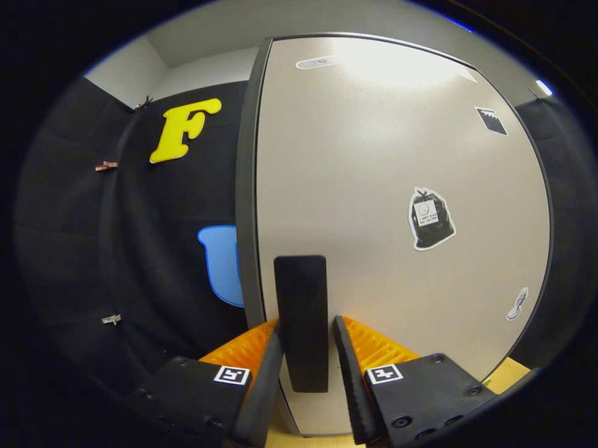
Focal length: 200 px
What is the distance between the camera and the spot at pixel (365, 234)? Roughly 154 mm from the viewpoint.
What is the distance between the camera and the pale shoe cabinet door seen at (382, 186)? Roughly 154 mm from the viewpoint.
What is the distance between the camera and the spot at pixel (389, 267)? Roughly 152 mm from the viewpoint.
What is the distance between the camera and the spot at pixel (272, 153)? Roughly 158 mm from the viewpoint.
What is the distance between the camera and the spot at pixel (262, 195)? Roughly 158 mm from the viewpoint.
